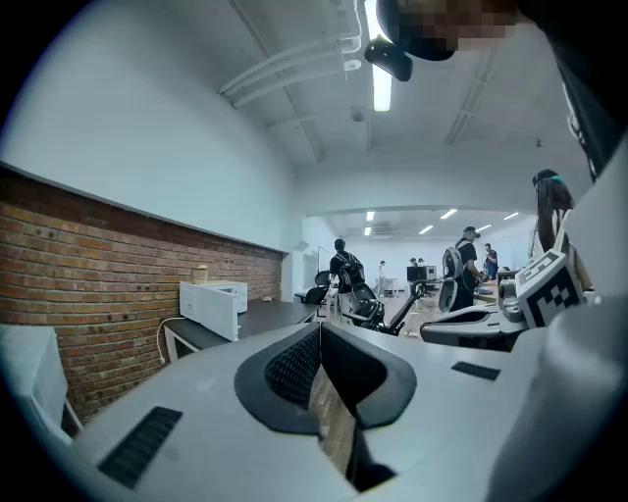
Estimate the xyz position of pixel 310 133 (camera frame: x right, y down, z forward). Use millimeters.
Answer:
(-96, -1783, 1933)

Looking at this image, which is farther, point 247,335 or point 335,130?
point 335,130

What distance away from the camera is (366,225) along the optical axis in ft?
15.269

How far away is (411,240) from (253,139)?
4908 millimetres

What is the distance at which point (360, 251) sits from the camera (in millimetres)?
4717

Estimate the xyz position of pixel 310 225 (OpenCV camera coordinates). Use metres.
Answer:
(-0.117, -0.443, 2.747)

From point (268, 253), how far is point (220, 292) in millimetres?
1380

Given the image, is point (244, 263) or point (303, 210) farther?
point (303, 210)

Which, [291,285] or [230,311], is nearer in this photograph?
[230,311]

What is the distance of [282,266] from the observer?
2379mm

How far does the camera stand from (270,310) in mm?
1264

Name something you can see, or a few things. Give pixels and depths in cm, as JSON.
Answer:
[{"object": "microwave", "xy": [212, 306], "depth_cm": 68.1}]

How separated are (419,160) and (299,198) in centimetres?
219.9

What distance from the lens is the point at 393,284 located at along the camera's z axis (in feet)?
13.966

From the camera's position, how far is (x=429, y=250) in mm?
4142

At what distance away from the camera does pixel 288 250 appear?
7.742ft

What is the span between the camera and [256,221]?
159.1cm

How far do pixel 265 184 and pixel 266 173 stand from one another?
0.564 ft
